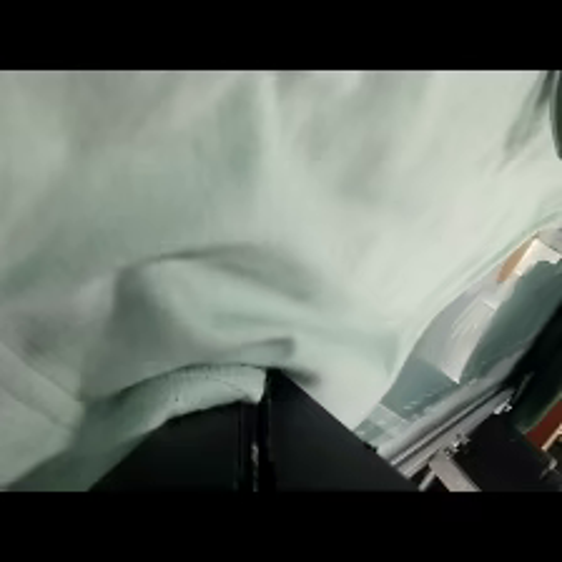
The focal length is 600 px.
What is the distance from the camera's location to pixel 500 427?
0.61 meters

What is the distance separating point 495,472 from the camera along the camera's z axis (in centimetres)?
56.4

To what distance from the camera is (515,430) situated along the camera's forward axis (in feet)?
2.00

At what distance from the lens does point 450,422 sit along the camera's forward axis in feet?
1.70

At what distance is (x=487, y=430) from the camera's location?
23.65 inches

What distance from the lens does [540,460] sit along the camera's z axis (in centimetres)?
58.1

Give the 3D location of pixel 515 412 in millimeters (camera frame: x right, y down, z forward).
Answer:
(276, 133, 655)

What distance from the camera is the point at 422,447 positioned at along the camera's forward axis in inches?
19.49

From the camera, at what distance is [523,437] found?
0.60 meters

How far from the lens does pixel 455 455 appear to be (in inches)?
22.27
